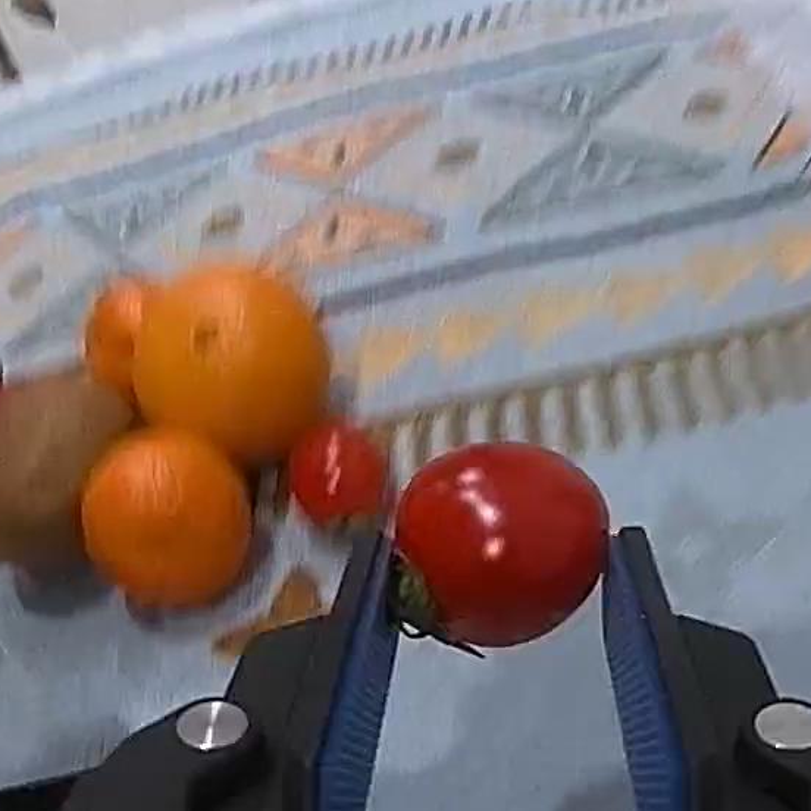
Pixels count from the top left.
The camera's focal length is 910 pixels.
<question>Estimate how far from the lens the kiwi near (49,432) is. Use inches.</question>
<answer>8.9 in</answer>
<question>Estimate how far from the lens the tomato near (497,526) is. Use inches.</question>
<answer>4.3 in</answer>
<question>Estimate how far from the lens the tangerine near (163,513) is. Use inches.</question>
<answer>8.2 in</answer>
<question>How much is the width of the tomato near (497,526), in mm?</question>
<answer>27 mm</answer>
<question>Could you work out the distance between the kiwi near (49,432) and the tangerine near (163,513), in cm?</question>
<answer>4.8 cm</answer>
